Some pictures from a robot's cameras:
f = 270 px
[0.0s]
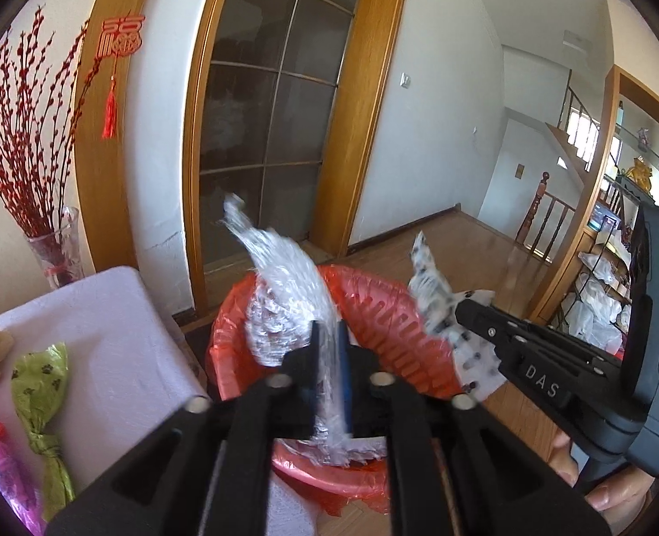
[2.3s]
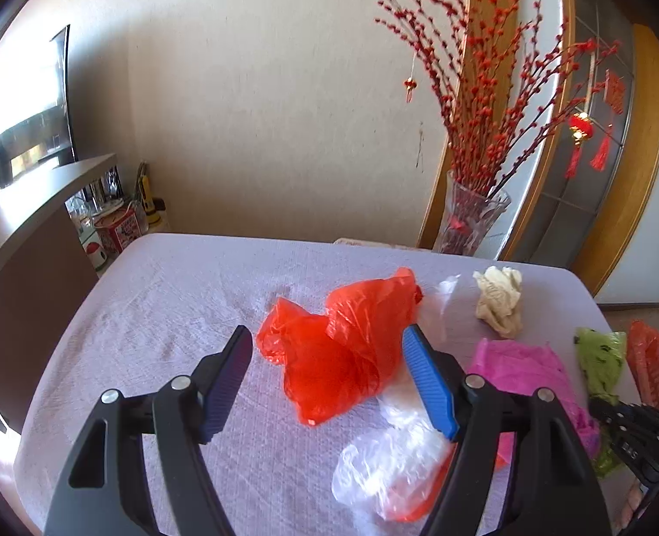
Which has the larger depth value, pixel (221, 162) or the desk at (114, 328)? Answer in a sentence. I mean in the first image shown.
Between pixel (221, 162) and the desk at (114, 328), the greater distance from the camera belongs to pixel (221, 162).

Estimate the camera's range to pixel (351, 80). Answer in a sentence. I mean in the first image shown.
Pixel (351, 80) lies at roughly 4.1 ft from the camera.

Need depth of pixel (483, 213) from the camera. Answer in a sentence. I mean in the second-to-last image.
The distance from the camera to pixel (483, 213) is 14.3 ft.

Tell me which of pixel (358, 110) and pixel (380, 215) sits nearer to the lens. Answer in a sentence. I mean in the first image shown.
Comparing how far pixel (358, 110) and pixel (380, 215) are from the camera, the nearer is pixel (358, 110).

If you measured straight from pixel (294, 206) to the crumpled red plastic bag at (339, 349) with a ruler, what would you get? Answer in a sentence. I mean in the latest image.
The crumpled red plastic bag at (339, 349) lies at a distance from pixel (294, 206) of about 2.5 ft.

